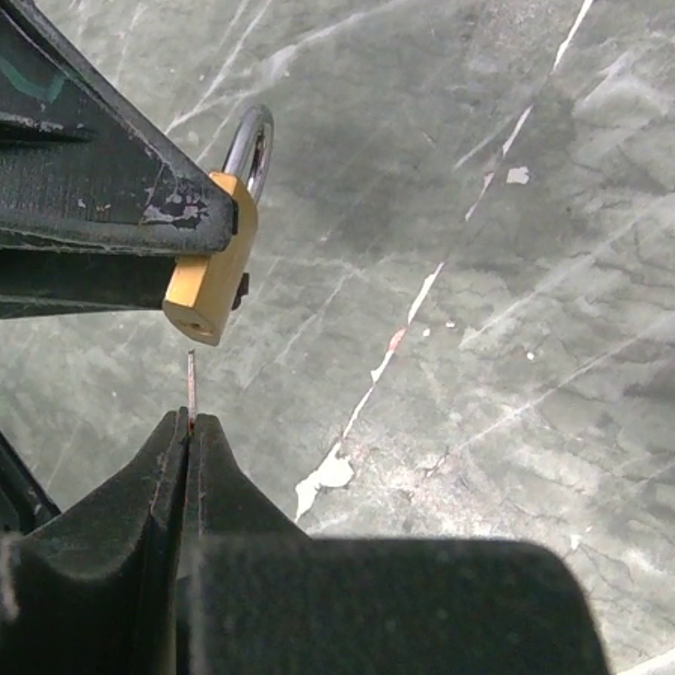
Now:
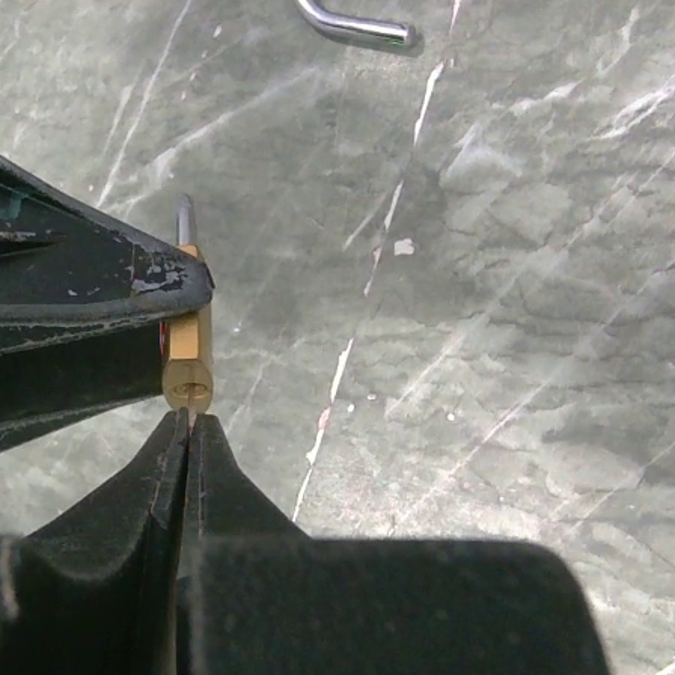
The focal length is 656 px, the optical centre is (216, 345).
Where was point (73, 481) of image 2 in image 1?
[131, 366]
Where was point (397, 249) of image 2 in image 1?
[510, 176]
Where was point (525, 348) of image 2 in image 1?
[627, 296]
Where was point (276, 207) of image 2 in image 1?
[390, 118]
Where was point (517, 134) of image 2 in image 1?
[673, 68]
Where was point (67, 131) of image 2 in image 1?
[187, 16]
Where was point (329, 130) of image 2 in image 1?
[463, 43]
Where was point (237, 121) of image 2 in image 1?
[367, 23]
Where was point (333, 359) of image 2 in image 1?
[418, 281]
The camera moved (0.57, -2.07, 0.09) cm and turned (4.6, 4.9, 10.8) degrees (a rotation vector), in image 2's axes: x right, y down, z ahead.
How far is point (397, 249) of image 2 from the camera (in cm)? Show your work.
In image 1: (510, 176)
Lens distortion: small
Corrected for the turn = (510, 176) rotated by (-4.6, -4.9, -10.8) degrees = (411, 191)
Parallax in y = 191 − 249 = -58 px
Pixels from centre = 191 − 345 = -154 px
Depth = (focal length × move down − pixels from centre × move ahead) / parallax = (656 × (-2.07) − (-154) × 0.09) / (-58) = (-1357.92 − (-13.86)) / (-58) = -1344.06 / (-58) = 23.2 cm
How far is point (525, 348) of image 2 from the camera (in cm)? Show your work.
In image 1: (627, 296)
Lens distortion: small
Corrected for the turn = (627, 296) rotated by (-4.6, -4.9, -10.8) degrees = (540, 283)
Parallax in y = 283 − 348 = -65 px
Pixels from centre = 283 − 345 = -62 px
Depth = (focal length × move down − pixels from centre × move ahead) / parallax = (656 × (-2.07) − (-62) × 0.09) / (-65) = (-1357.92 − (-5.58)) / (-65) = -1352.34 / (-65) = 20.8 cm
